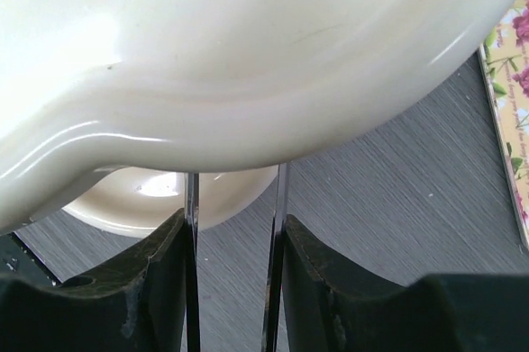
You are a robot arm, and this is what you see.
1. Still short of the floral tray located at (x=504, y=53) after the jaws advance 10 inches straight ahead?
No.
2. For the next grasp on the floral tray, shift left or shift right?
Relative to my fingers, the floral tray is on my right.
